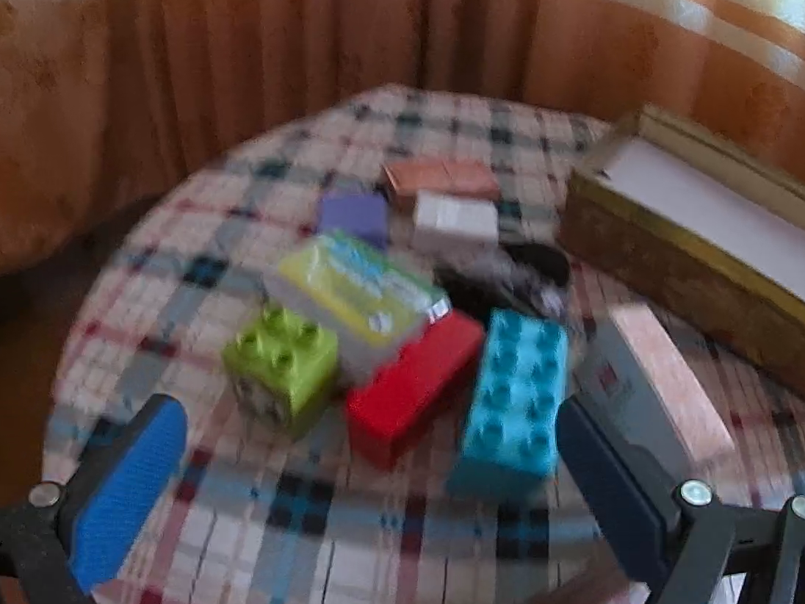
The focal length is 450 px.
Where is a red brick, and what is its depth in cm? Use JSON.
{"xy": [413, 382], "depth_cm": 15.7}
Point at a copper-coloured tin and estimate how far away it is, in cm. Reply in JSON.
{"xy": [442, 180], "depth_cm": 28.7}
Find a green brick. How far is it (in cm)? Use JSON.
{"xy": [282, 367], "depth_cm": 15.0}
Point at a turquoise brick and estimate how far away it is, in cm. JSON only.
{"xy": [512, 393], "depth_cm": 14.2}
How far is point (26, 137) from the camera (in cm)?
74.0
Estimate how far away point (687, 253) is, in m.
0.20
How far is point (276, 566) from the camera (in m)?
0.13
